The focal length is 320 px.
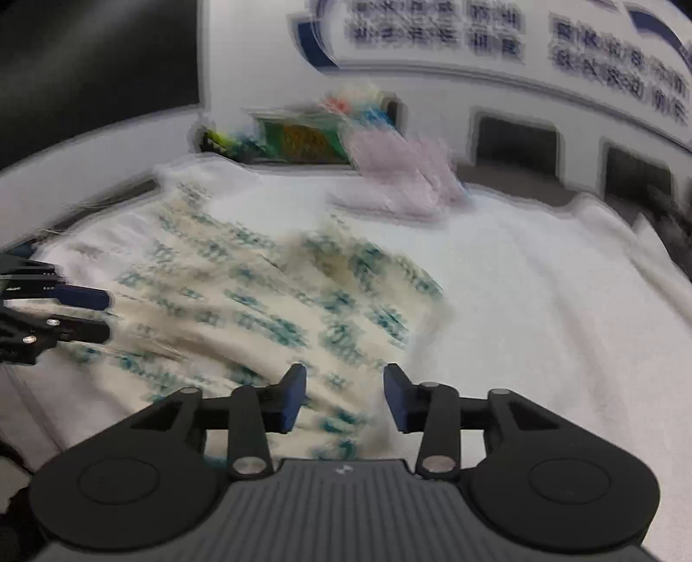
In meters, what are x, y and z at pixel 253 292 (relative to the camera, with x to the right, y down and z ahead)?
(-0.081, -0.002, 0.275)

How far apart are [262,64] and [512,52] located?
2.178 meters

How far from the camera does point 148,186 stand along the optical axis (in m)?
0.758

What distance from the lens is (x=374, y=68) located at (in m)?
2.142

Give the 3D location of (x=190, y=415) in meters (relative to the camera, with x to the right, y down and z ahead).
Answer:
(-0.042, 0.032, 0.076)

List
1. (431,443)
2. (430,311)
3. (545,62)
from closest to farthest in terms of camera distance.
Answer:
(431,443)
(430,311)
(545,62)

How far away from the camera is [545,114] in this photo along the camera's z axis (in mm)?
1803

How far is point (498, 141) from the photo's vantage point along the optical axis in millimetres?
1321

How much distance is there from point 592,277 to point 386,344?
303mm

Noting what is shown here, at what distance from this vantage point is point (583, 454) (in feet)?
0.161

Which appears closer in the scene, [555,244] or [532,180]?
[555,244]

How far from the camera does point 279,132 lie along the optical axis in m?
0.770

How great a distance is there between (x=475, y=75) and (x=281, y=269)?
249.3cm

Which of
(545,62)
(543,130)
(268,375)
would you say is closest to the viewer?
(268,375)

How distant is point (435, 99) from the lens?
2.106 m

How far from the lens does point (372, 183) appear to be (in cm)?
50.4

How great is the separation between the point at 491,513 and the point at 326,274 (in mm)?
258

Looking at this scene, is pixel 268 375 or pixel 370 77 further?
pixel 370 77

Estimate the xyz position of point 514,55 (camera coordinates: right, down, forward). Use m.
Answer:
(1.255, -1.773, 1.650)

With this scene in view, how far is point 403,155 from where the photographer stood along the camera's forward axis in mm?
497

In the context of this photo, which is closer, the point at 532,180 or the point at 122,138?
the point at 532,180

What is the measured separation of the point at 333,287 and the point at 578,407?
226 millimetres

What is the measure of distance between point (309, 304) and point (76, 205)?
215.4cm
